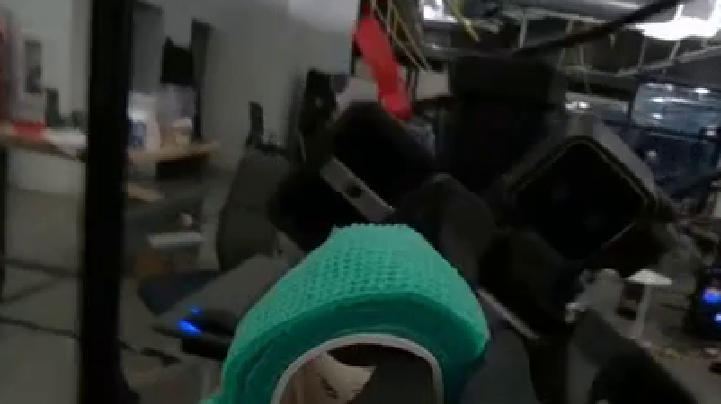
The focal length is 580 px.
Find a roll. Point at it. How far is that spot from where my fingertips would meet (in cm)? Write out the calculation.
Where the fingertips would meet: pixel (423, 358), depth ≈ 10.9 cm
Roll: pixel (373, 291), depth ≈ 9.3 cm
Forward = object depth − fingertip depth = 9.3 − 10.9 = -1.6 cm
Right of the fingertips ≈ -1.0 cm
Down from the fingertips ≈ -1.3 cm
Straight-line distance = √(forward² + right² + down²) = √((-1.6)² + (-1.0)² + (-1.3)²) = 2.3 cm
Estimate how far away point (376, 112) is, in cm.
22.4
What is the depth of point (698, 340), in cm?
423.6
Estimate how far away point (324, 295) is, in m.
0.094
